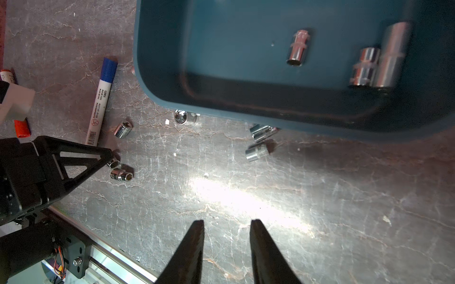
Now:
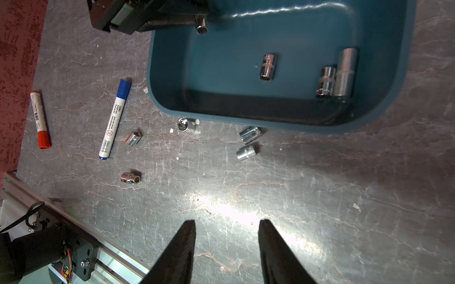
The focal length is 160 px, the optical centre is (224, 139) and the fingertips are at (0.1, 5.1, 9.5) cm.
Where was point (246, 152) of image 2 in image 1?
[257, 152]
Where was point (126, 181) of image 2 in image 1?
[117, 178]
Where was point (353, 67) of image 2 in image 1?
[405, 49]
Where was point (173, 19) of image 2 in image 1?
out of view
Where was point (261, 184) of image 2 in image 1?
[274, 188]
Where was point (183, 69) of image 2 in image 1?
[180, 47]
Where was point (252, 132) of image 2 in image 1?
[266, 128]
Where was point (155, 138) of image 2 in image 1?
[148, 130]
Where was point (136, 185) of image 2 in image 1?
[128, 182]
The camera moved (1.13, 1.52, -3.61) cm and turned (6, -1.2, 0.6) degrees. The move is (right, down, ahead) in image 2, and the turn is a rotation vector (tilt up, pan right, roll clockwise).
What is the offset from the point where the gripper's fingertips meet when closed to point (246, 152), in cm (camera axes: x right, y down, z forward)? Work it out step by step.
In image 1: (257, 152)
Lens distortion: small
With the camera's turn undone = (257, 152) rotated by (-6, 1.2, -0.6) degrees = (261, 169)
Disparity in y = 169 − 152 = 17 px
Pixels from centre = 169 − 139 = 30 px
Depth = (focal length × move down − pixels from centre × move ahead) ÷ disparity = (160 × 1.52 − 30 × (-3.61)) ÷ 17 = (243.2 − (-108.3)) ÷ 17 = 351.5 ÷ 17 = 20.7 cm
Right of the camera = (x − centre x) × depth ÷ focal length = (246 − 224) × 20.7 ÷ 160 = 2.8 cm
Down from the camera = (y − centre y) × depth ÷ focal length = (152 − 139) × 20.7 ÷ 160 = 1.7 cm
Offset = (right, down, depth) − fingertips = (2.8, 1.7, 20.7) − (0.1, 5.1, 9.5) = (2.7, -3.4, 11.2) cm
Would closing now pinch that exact spot? no
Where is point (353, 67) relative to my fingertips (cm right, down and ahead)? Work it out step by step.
In image 1: (405, 49)
Lens distortion: small
With the camera's turn undone = (405, 49) rotated by (-6, 1.2, -0.6) degrees = (402, 66)
Disparity in x = 402 − 353 = 49 px
Pixels from centre = 402 − 224 = 178 px
Depth = (focal length × move right − pixels from centre × move ahead) ÷ disparity = (160 × 1.13 − 178 × (-3.61)) ÷ 49 = (180.8 − (-642.58)) ÷ 49 = 823.38 ÷ 49 = 16.8 cm
Right of the camera ≈ 13.7 cm
Down from the camera ≈ -7.0 cm
Offset = (right, down, depth) − fingertips = (13.7, -7.0, 16.8) − (0.1, 5.1, 9.5) = (13.6, -12.1, 7.3) cm
Would closing now pinch that exact spot? no
